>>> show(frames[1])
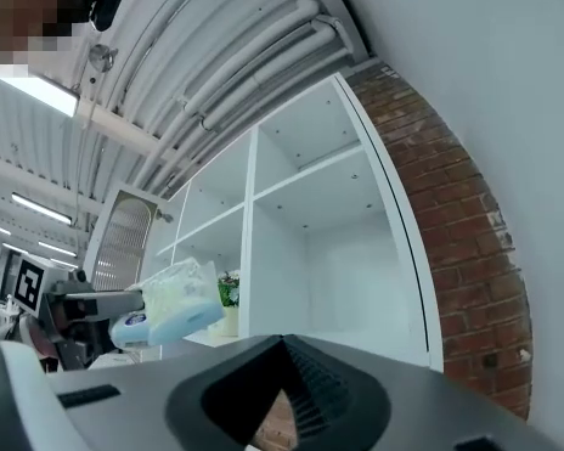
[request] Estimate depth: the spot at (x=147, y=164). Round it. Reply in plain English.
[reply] I'd say 151 cm.
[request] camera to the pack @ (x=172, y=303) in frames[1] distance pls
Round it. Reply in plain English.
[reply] It's roughly 17 cm from the lens.
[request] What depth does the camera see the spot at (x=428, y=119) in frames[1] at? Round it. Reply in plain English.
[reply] Looks like 56 cm.
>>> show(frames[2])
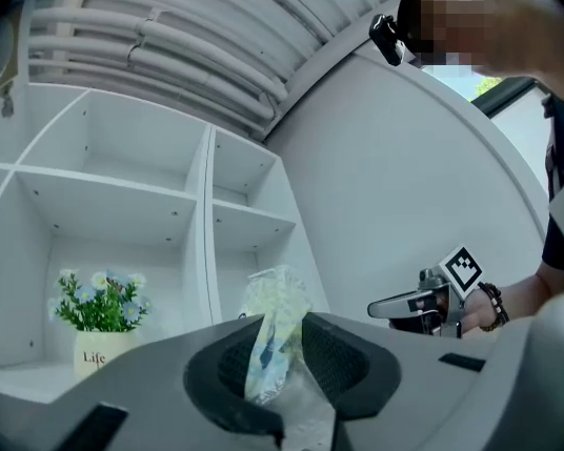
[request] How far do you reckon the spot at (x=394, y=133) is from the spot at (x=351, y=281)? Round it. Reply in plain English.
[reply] 72 cm or so.
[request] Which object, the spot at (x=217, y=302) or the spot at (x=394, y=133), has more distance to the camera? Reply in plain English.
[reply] The spot at (x=394, y=133), it's more distant.
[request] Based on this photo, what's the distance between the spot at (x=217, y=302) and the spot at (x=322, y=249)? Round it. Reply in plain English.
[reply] The distance is about 64 cm.
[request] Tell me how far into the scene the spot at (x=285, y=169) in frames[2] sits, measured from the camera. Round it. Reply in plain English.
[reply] Roughly 113 cm from the viewpoint.
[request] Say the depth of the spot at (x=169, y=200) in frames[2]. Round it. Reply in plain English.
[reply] The depth is 28 cm.
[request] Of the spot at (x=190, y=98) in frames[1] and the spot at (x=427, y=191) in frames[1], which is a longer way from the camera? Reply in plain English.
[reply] The spot at (x=190, y=98) in frames[1] is farther.
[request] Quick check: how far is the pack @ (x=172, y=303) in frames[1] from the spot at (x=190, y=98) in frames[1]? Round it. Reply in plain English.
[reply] Just about 154 cm.
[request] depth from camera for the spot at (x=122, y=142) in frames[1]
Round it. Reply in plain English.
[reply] Maybe 137 cm.
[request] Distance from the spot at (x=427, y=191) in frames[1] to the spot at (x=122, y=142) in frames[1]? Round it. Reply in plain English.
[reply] About 227 cm.
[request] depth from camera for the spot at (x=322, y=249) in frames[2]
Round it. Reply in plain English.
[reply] Its depth is about 78 cm.
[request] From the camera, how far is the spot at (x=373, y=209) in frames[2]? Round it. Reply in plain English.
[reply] It's roughly 63 cm from the lens.
